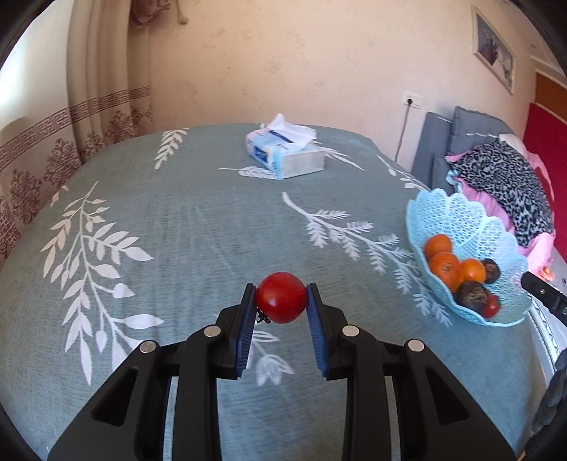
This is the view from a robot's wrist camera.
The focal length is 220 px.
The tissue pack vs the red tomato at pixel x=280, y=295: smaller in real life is the red tomato.
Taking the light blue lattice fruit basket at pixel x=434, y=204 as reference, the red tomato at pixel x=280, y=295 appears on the left side in the photo.
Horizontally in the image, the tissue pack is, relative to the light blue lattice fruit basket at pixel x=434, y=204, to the left.
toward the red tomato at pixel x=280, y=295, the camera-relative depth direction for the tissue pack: closer
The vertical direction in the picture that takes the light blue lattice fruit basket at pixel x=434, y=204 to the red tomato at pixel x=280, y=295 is down.
